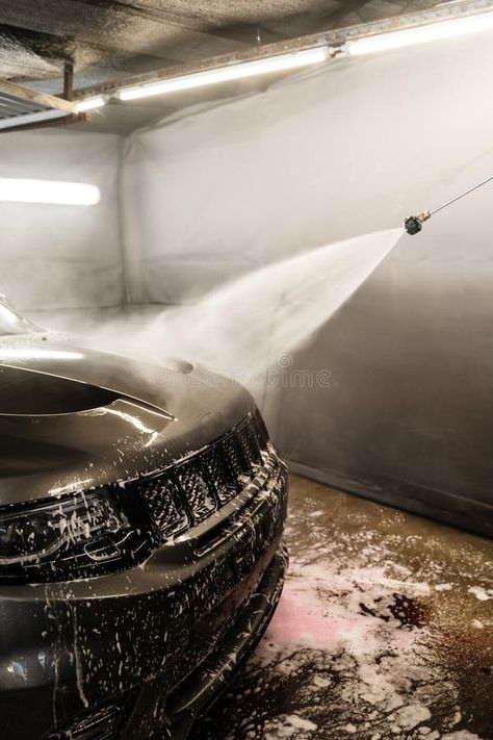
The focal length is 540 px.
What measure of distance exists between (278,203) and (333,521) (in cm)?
305

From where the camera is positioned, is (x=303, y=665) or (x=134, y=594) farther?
(x=303, y=665)

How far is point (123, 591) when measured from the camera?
5.52ft

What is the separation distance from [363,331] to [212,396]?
2.66 m

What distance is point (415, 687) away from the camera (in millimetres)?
2701

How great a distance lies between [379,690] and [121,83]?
15.0ft

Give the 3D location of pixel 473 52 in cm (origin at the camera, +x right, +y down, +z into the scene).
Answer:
(159, -222, 381)

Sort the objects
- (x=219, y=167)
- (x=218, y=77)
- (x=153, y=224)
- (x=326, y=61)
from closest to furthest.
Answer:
(x=218, y=77) < (x=326, y=61) < (x=219, y=167) < (x=153, y=224)

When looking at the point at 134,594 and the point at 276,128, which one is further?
the point at 276,128

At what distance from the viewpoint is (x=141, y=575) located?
1756 millimetres

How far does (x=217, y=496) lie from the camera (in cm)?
219

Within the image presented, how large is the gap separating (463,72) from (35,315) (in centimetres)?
549

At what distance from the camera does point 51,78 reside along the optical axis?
5566mm

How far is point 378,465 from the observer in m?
4.90

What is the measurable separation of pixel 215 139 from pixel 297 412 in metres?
3.11

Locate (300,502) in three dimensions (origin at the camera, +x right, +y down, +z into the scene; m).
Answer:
(0.48, 1.20, 4.92)

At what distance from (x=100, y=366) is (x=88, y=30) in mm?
3302

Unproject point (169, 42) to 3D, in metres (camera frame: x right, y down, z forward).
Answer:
(-0.67, -2.85, 4.73)

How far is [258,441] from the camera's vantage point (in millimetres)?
2760

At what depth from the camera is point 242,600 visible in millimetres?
2221

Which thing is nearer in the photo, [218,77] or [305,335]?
[218,77]

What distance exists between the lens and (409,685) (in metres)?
2.71

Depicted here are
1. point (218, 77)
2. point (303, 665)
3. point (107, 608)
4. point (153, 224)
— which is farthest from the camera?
point (153, 224)
